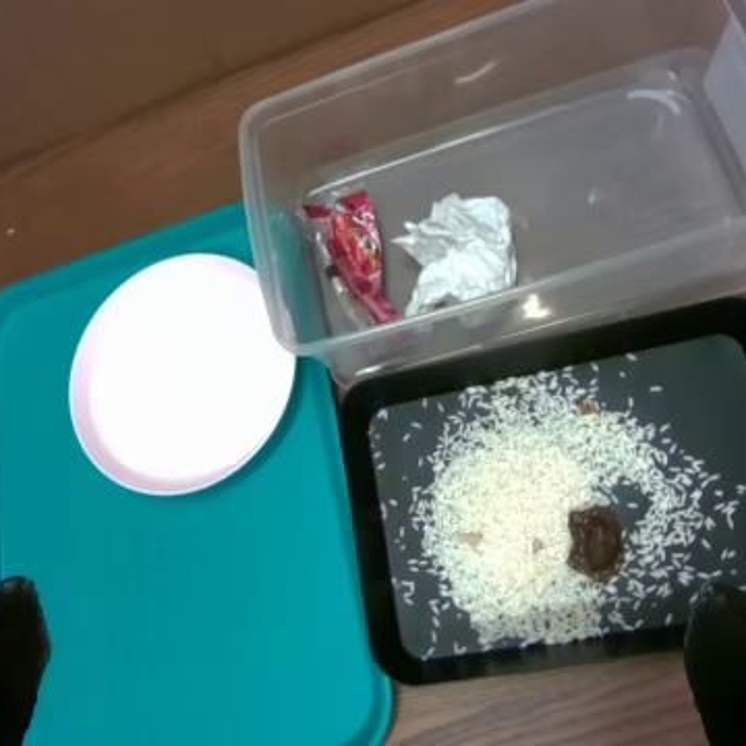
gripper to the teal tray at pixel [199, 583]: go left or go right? Left
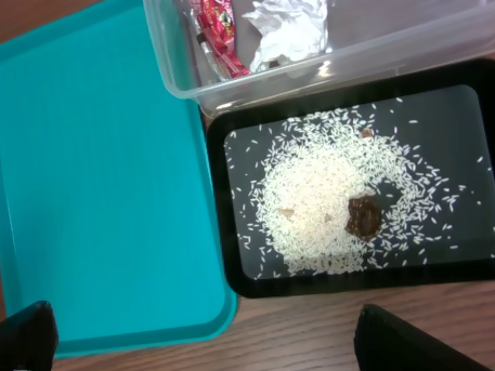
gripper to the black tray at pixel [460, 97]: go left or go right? Right
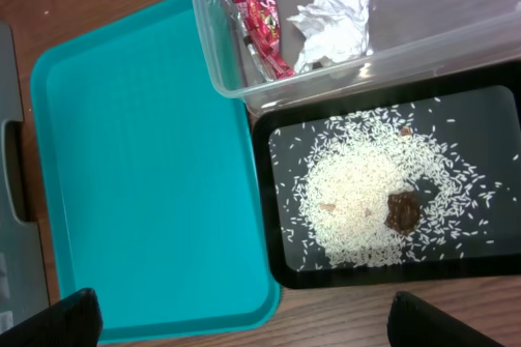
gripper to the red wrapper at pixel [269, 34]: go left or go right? Right
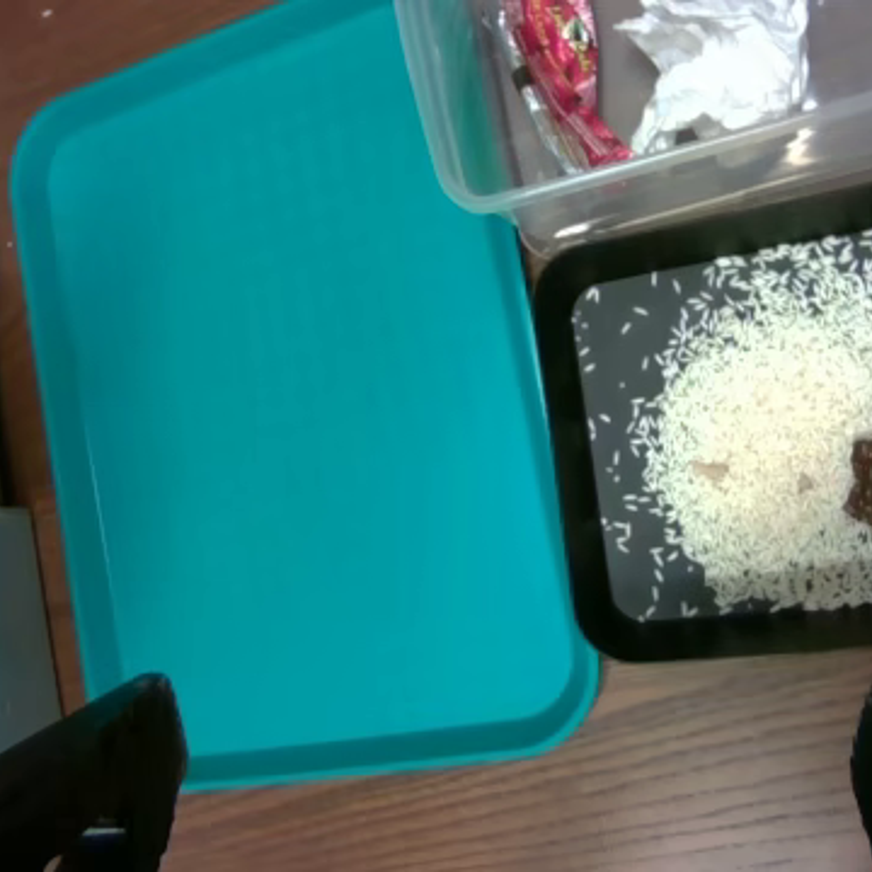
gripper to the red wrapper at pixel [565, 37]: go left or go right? Right
